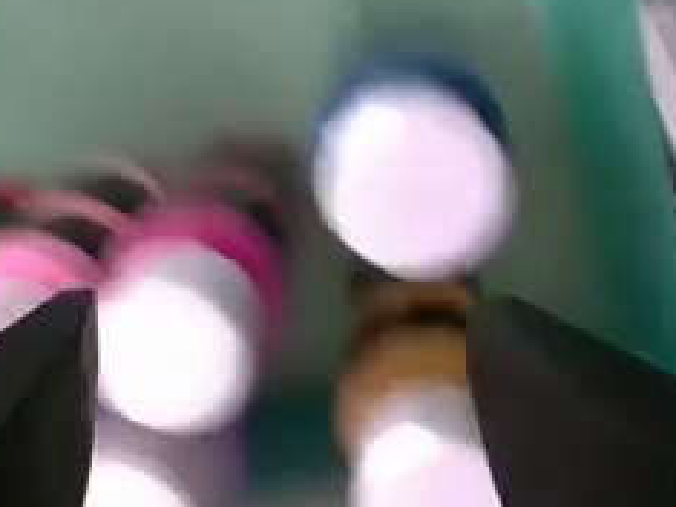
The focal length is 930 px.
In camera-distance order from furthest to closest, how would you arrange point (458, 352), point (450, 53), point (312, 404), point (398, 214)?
point (312, 404)
point (450, 53)
point (458, 352)
point (398, 214)

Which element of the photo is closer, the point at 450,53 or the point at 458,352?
the point at 458,352

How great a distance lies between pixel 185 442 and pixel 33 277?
0.041 m

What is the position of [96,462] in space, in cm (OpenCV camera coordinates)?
(-4.2, 3.6, 15.8)

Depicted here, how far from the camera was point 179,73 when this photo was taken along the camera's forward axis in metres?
0.237

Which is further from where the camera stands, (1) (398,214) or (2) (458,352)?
(2) (458,352)

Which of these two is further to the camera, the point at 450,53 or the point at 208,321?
the point at 450,53

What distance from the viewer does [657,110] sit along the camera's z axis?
18.5 centimetres

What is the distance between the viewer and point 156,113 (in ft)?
0.789

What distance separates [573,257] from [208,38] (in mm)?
108

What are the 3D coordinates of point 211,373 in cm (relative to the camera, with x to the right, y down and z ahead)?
(-2.1, 2.0, 15.4)

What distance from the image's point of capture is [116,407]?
158mm

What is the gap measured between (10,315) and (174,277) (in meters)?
0.032

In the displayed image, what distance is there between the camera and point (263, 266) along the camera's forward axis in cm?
17.3

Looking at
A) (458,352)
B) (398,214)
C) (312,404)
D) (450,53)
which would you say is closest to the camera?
(398,214)

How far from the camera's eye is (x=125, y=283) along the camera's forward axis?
0.516ft

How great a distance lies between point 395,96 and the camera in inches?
5.52

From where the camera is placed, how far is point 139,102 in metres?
0.239

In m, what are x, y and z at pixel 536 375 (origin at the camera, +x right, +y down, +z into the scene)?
(0.018, 0.011, 0.091)

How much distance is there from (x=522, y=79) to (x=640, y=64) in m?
0.054

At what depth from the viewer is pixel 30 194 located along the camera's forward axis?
0.249 m

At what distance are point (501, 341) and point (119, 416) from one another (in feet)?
0.277

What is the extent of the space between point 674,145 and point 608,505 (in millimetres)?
117
